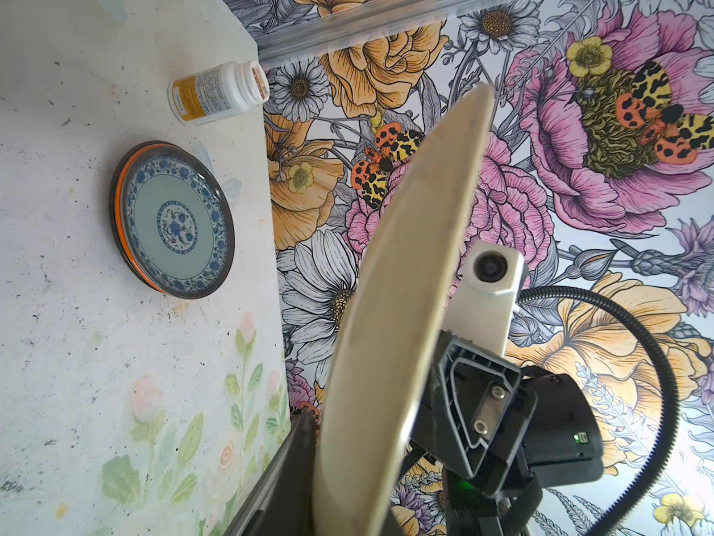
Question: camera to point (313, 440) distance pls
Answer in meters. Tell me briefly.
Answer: 0.083 m, roughly.

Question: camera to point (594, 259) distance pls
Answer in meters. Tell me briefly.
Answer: 0.545 m, roughly.

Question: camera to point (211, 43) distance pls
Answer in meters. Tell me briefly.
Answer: 0.406 m, roughly.

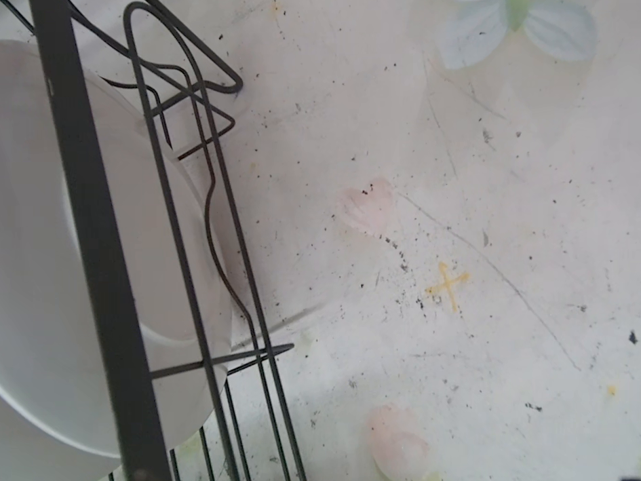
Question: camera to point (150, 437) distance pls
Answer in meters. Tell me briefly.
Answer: 0.146 m, roughly.

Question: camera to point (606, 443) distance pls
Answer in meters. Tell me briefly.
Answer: 0.205 m, roughly.

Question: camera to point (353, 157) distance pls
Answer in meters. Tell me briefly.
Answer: 0.280 m, roughly.

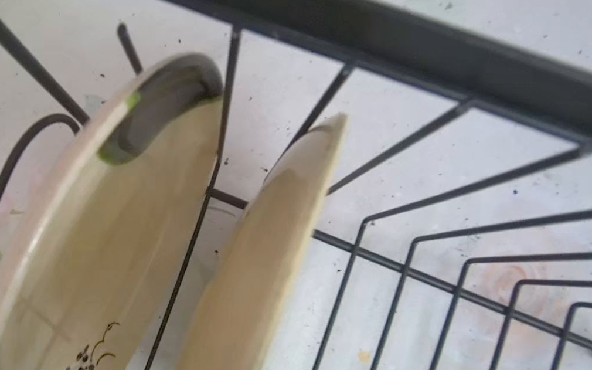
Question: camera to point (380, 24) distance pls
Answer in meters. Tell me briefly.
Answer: 0.088 m, roughly.

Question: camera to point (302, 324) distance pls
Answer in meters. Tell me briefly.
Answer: 0.223 m, roughly.

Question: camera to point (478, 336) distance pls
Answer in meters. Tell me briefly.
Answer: 0.244 m, roughly.

